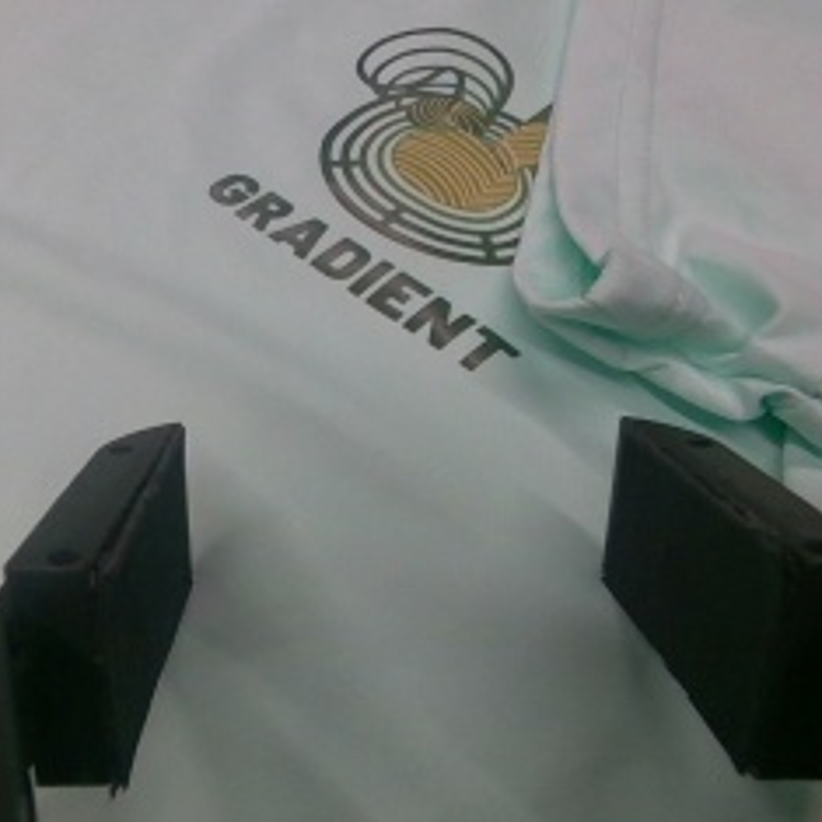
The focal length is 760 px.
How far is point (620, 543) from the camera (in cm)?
9.2
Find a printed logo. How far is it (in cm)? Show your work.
Position in the image: (428, 159)
Endpoints: (348, 117), (537, 167)
Size in pixels = √((537 − 348)² + (167 − 117)²) = 196 px
True size ≈ 4.0 cm
Depth = focal length × true size / size in pixels = 760 × 4.0 / 196 = 15.5 cm
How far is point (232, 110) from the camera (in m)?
0.160
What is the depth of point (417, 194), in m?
0.145
